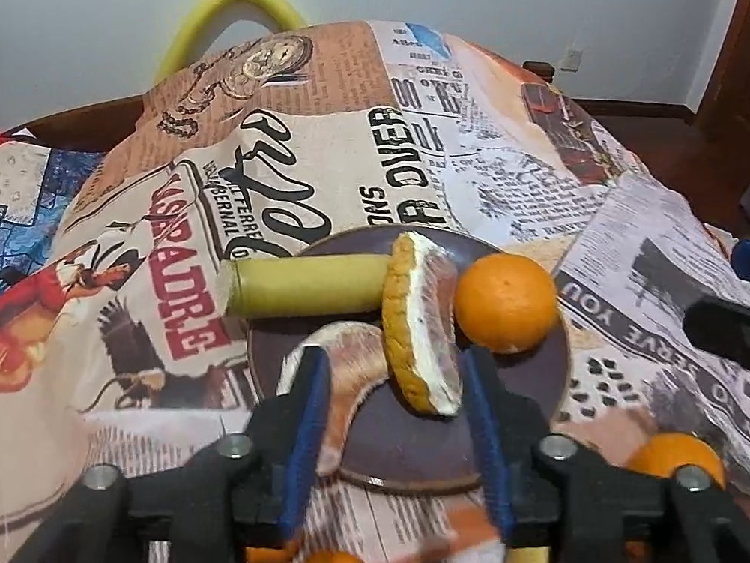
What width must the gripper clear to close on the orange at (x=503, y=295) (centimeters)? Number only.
6.1
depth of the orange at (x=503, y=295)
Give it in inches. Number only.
10.2
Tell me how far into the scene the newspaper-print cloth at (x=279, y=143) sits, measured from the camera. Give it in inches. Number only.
17.1
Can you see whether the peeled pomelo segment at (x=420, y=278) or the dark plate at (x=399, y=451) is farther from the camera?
peeled pomelo segment
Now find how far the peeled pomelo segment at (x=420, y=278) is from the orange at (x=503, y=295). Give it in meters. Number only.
0.049
